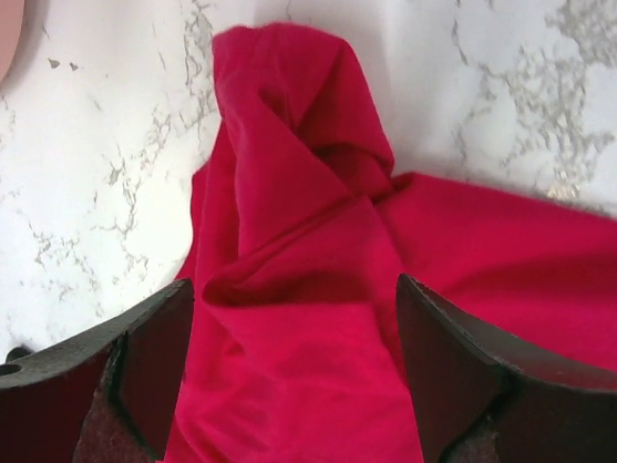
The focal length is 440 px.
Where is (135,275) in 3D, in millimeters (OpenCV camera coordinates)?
(-107, 27, 266)

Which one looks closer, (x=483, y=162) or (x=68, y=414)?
(x=68, y=414)

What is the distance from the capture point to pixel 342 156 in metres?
0.191

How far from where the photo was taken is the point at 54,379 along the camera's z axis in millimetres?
66

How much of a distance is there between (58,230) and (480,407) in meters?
0.275

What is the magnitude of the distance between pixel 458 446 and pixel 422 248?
0.112m

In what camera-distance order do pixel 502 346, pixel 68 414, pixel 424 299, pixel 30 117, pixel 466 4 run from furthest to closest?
pixel 30 117 > pixel 466 4 > pixel 424 299 > pixel 502 346 > pixel 68 414

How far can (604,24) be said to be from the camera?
158 mm

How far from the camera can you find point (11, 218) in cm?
28.3

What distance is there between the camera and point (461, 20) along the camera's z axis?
17.0 cm

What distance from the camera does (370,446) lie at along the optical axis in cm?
25.1

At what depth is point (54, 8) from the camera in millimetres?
221

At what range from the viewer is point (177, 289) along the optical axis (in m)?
0.130

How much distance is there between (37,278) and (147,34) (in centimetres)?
19.0

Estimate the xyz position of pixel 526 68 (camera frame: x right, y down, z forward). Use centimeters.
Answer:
(8.4, -6.3, 16.9)

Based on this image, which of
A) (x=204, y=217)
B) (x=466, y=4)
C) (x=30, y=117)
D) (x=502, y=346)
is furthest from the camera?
(x=30, y=117)

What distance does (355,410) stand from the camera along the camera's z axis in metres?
0.244

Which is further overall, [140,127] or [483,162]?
[140,127]

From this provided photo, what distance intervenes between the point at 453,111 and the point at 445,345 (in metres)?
0.116

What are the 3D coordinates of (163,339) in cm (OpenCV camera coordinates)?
(-3.9, 2.9, 11.4)

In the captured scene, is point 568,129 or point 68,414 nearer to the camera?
point 68,414

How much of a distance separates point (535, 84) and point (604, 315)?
101 mm

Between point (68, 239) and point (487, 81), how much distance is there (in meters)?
0.256
